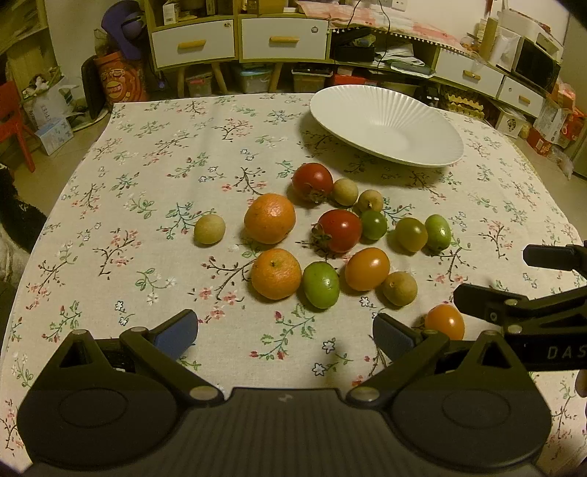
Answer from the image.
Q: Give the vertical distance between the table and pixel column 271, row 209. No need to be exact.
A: 0.03 meters
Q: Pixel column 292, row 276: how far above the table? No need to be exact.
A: 0.02 meters
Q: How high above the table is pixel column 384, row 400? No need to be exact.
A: 0.12 meters
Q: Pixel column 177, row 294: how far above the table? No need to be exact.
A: 0.00 meters
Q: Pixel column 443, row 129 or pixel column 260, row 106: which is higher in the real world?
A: Pixel column 443, row 129
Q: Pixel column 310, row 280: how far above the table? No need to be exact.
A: 0.02 meters
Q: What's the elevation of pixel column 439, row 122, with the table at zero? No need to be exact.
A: 0.03 meters
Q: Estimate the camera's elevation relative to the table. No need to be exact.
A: 0.19 meters
